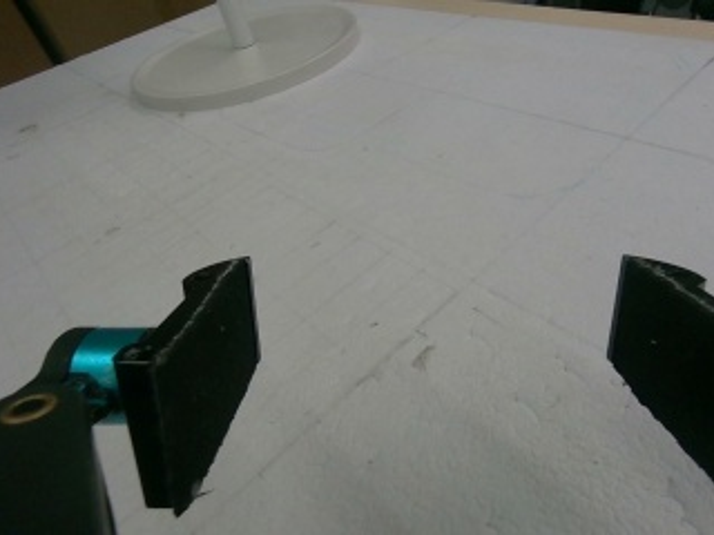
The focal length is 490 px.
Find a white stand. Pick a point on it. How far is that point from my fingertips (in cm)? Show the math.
Where the fingertips would meet: at (421, 295), depth ≈ 11.2 cm
White stand: at (257, 56), depth ≈ 41.4 cm
Ahead = object depth - fingertip depth = 41.4 - 11.2 = 30.2 cm
Right of the fingertips ≈ -11.6 cm
Down from the fingertips ≈ -18.7 cm
Total distance = sqrt(ahead^2 + right^2 + down^2) = sqrt(30.2^2 + (-11.6)^2 + (-18.7)^2) = 37.4 cm
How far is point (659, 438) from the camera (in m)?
0.132
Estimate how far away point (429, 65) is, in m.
0.356
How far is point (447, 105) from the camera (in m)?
0.305
